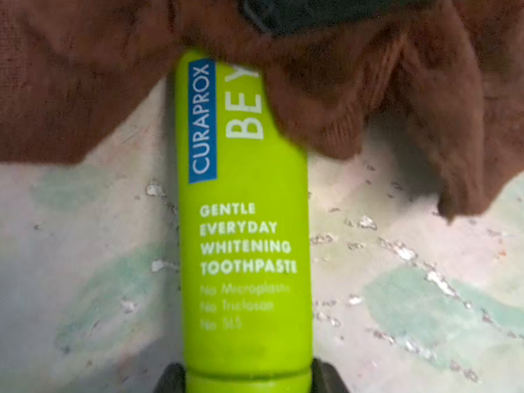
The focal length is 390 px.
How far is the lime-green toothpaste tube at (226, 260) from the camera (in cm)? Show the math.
Physical span ~ 2.9 cm
Edges: (181, 262), (309, 258)
Apparent span = sqrt((309 - 181)**2 + (262 - 258)**2) = 128 px
Depth = focal length * physical span / apparent span = 390 * 2.9 / 128 = 8.8 cm
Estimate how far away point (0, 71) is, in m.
0.104
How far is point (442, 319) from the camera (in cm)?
10.5
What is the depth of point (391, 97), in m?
0.100
